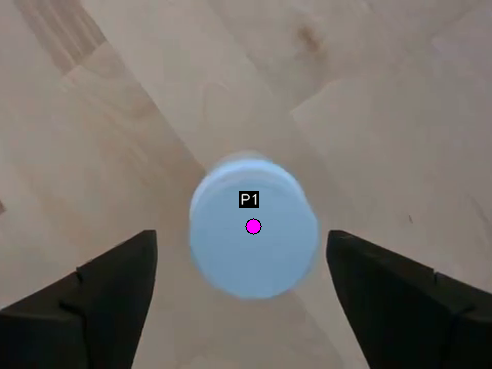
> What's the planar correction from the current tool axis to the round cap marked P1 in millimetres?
2 mm right; 14 mm up
